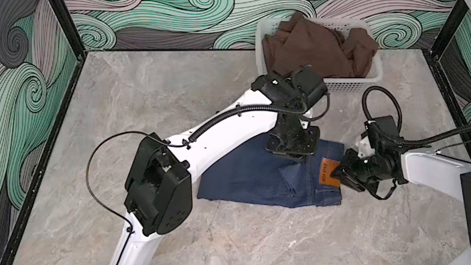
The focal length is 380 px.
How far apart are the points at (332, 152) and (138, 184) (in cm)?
58.1
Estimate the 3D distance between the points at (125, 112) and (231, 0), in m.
0.459
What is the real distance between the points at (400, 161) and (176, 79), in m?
0.713
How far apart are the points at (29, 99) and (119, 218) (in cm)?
61.6
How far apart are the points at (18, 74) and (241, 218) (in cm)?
66.5
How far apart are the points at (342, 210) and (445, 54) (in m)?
0.708
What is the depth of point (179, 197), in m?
0.509
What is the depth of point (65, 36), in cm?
120.1
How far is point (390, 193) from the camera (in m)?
0.759
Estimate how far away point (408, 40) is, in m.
1.273
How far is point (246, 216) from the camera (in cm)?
89.2
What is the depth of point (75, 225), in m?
0.875
